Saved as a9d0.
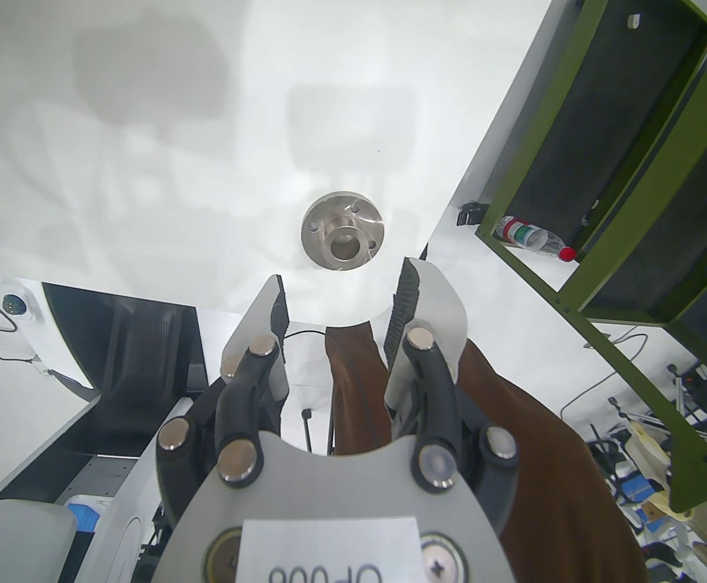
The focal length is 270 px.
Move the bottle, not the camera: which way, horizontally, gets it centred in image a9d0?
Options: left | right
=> left
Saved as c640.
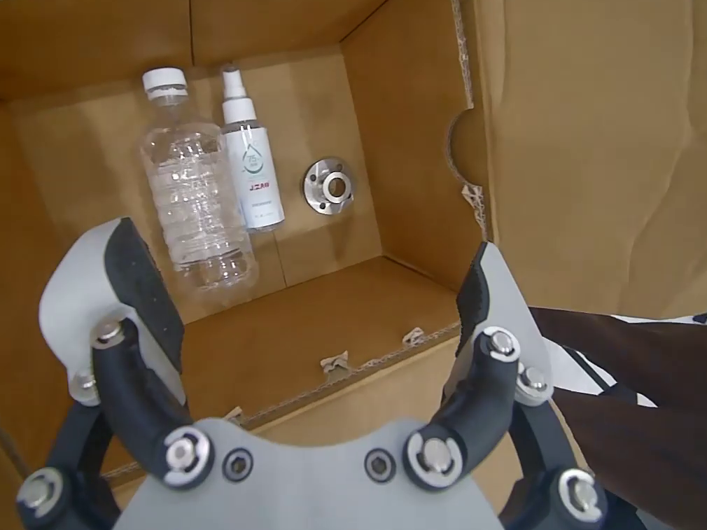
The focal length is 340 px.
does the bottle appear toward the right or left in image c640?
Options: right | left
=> left
